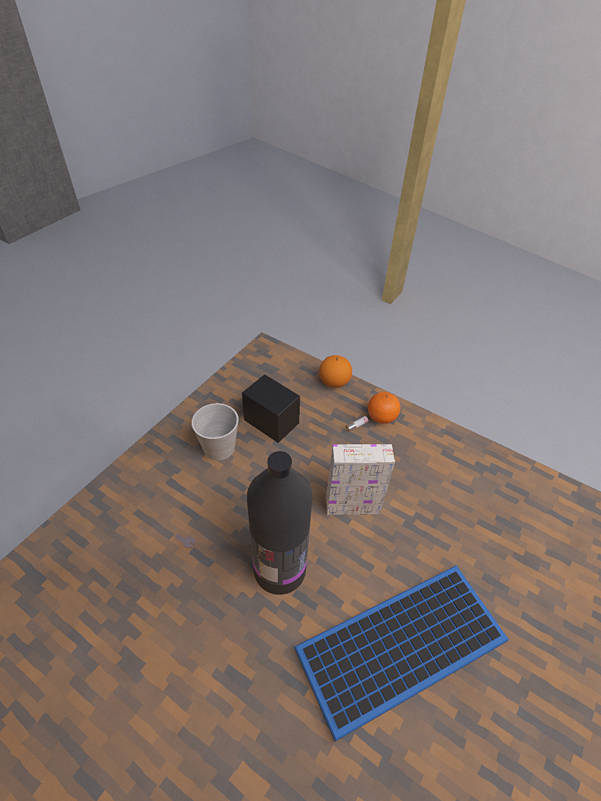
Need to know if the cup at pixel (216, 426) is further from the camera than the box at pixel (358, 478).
yes
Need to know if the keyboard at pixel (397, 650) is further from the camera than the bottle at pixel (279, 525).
yes
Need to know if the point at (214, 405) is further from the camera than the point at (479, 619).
yes
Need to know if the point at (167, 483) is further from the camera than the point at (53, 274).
no
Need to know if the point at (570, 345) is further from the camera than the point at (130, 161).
no
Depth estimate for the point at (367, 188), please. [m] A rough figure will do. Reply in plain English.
It's 3.21 m away.
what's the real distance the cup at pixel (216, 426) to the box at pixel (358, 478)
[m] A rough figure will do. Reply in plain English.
Straight line: 0.33 m.
